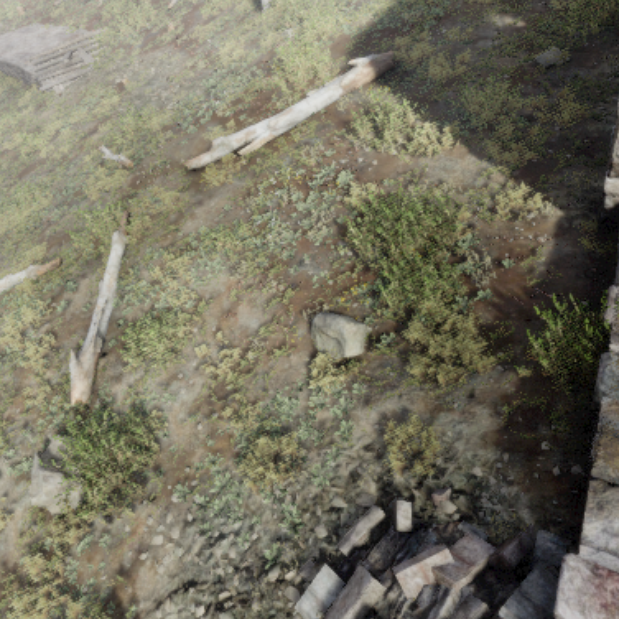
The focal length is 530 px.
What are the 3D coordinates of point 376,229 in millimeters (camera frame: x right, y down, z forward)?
(1095, -1408, 9236)

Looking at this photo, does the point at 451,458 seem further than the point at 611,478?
Yes

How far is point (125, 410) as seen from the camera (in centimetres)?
939

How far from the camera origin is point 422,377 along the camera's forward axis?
8.23 metres

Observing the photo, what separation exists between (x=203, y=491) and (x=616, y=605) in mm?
5142

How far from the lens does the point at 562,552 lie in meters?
6.16

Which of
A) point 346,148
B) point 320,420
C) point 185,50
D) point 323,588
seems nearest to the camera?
point 323,588

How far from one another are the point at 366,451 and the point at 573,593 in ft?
9.74

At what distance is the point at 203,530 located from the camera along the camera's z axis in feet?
25.4

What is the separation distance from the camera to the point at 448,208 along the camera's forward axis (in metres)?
10.1

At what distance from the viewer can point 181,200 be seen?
12.3 metres

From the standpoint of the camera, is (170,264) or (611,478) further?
(170,264)

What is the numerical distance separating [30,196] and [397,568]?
561 inches

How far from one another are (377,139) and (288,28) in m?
7.55

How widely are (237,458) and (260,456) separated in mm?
534

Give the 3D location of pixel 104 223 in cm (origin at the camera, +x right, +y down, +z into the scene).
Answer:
(-518, -219, 1254)

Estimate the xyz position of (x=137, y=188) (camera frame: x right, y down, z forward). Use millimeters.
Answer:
(-4462, -3147, 12903)

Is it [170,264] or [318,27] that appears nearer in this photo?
[170,264]

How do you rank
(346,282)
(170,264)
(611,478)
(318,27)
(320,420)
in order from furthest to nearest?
1. (318,27)
2. (170,264)
3. (346,282)
4. (320,420)
5. (611,478)

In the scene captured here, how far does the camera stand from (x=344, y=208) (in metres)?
10.7

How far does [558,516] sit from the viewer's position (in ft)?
21.0

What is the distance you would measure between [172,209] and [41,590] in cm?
796

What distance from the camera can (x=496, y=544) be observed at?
638 cm
